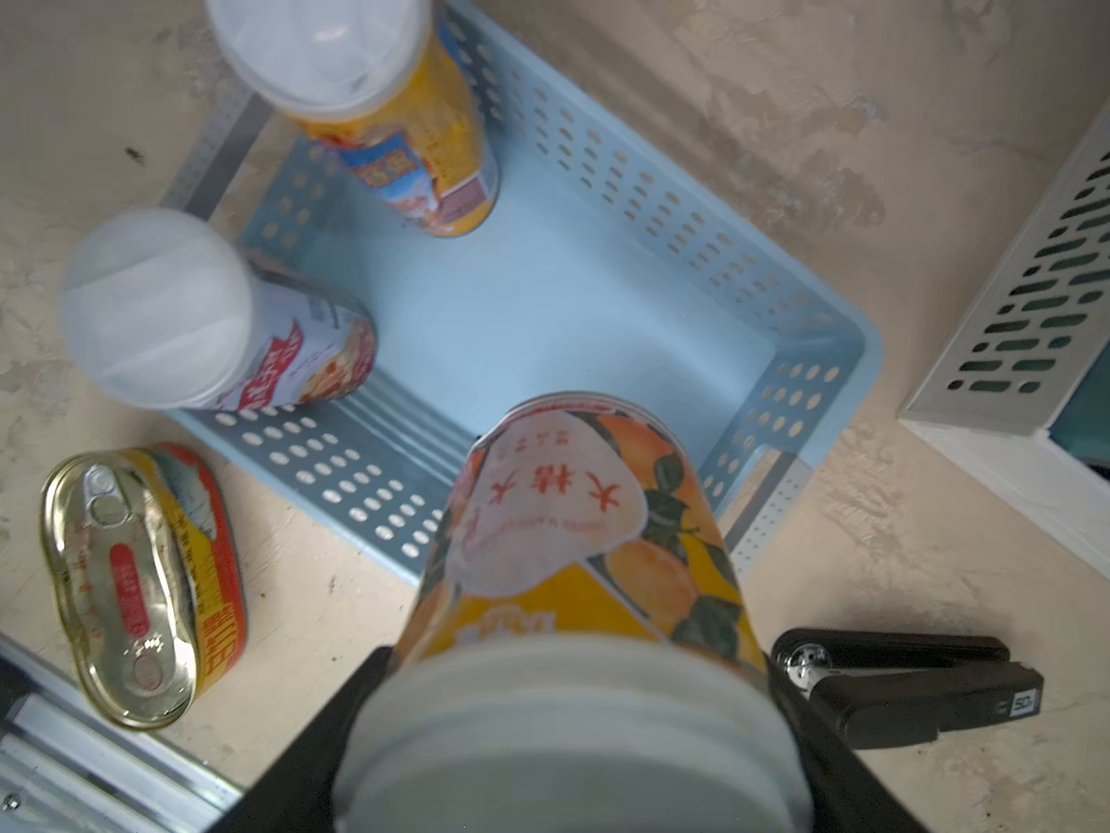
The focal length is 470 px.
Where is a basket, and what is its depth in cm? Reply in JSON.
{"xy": [617, 287], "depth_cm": 29.1}
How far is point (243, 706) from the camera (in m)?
0.306
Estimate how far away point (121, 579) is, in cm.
25.8
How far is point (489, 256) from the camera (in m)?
0.287
